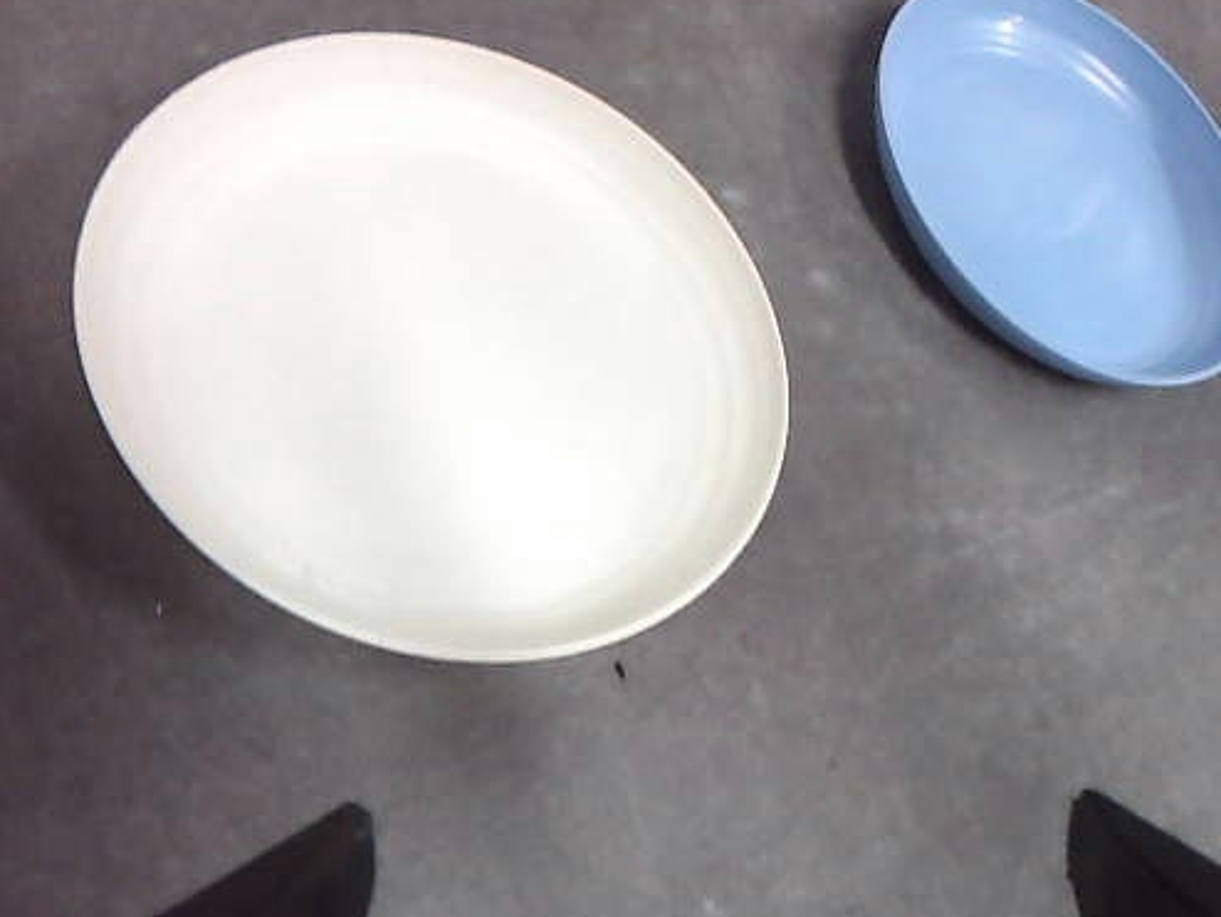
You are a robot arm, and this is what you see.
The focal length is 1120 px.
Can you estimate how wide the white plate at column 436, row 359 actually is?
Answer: 201 mm
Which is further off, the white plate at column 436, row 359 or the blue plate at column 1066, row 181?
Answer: the blue plate
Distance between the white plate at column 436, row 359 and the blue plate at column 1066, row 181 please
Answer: 305 mm
